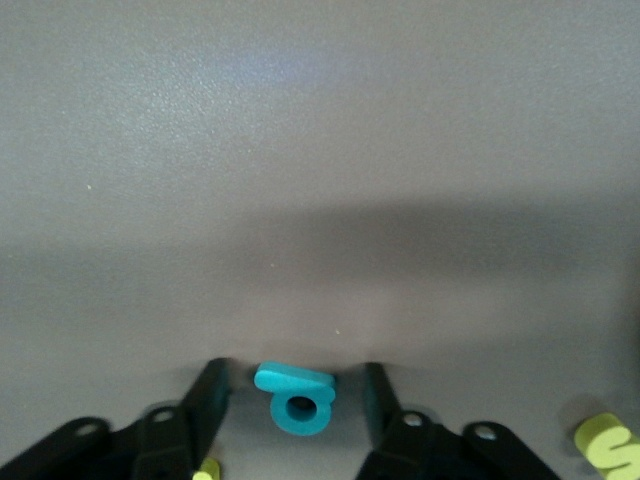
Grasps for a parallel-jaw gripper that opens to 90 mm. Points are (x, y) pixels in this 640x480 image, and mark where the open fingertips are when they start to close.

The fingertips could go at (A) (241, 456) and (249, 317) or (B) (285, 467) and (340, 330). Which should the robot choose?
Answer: B

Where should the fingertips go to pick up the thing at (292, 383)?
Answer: [[284, 447], [303, 342]]

